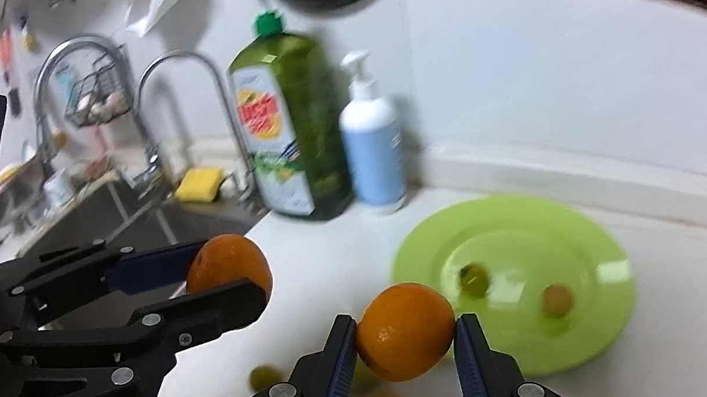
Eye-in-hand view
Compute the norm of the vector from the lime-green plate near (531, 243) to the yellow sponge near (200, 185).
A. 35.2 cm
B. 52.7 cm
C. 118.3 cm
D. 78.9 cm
B. 52.7 cm

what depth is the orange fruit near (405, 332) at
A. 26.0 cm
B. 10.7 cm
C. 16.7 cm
B. 10.7 cm

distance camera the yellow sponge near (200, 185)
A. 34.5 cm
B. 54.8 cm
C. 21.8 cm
B. 54.8 cm

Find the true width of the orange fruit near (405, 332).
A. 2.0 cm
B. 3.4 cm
B. 3.4 cm

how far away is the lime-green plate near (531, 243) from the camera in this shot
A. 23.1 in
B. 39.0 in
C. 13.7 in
C. 13.7 in

